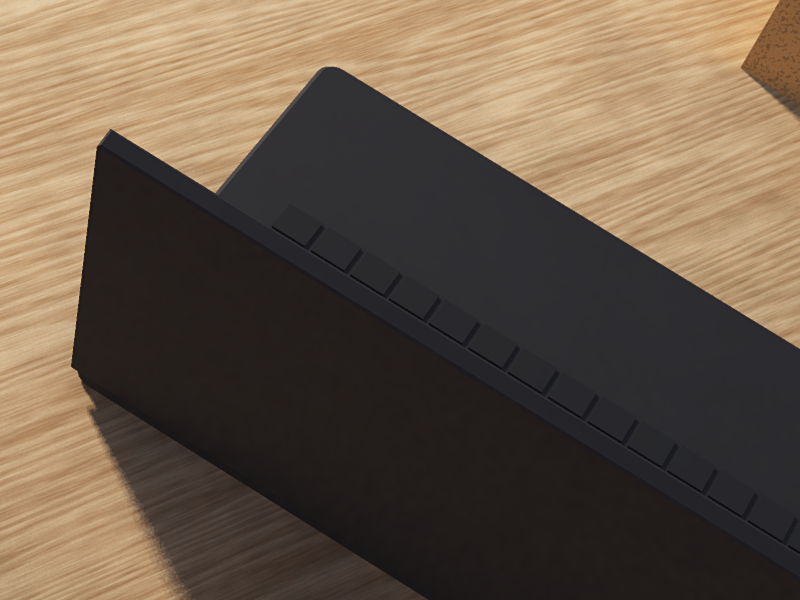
Measured from the camera, is the laptop located at (x=419, y=402) farther than the point at (x=746, y=413)? (Y/N) N.
Measured from the camera, is the point at (x=722, y=246) farther than the point at (x=307, y=471)? (Y/N) Y.
Measured from the camera, is the point at (x=462, y=339) farther than the point at (x=282, y=346)? (Y/N) Y.
the camera and the point at (x=23, y=508) more than 1700 millimetres apart? (Y/N) N.
Please tell me the depth of the point at (x=175, y=412) as seen from the camera. Roughly is fine. Around 1071 millimetres.
